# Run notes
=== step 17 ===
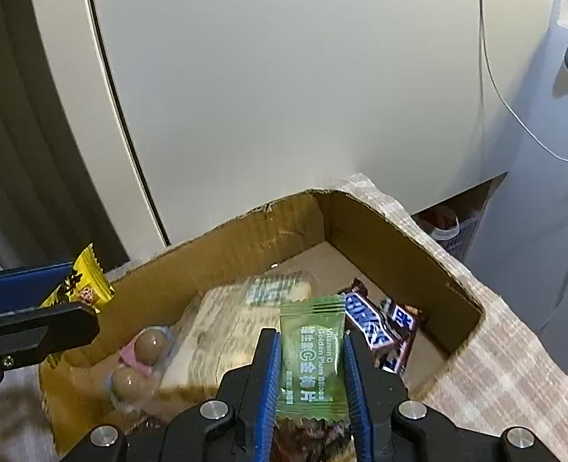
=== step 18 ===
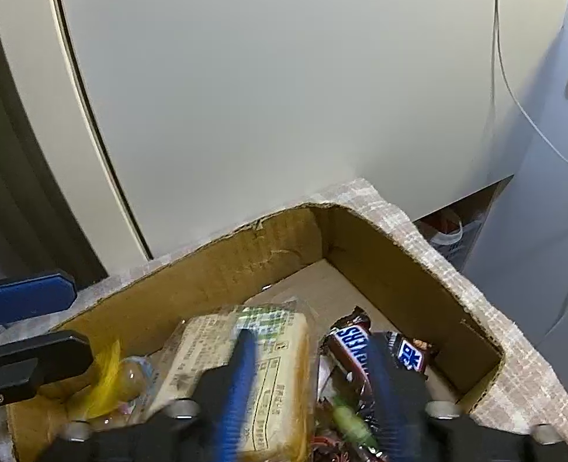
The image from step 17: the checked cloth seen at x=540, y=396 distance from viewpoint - 7.8 inches
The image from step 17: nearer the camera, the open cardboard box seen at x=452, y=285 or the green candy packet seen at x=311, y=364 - The green candy packet
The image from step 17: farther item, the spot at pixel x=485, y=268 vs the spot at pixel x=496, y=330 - The spot at pixel x=485, y=268
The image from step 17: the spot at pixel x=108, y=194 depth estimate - 11.0 inches
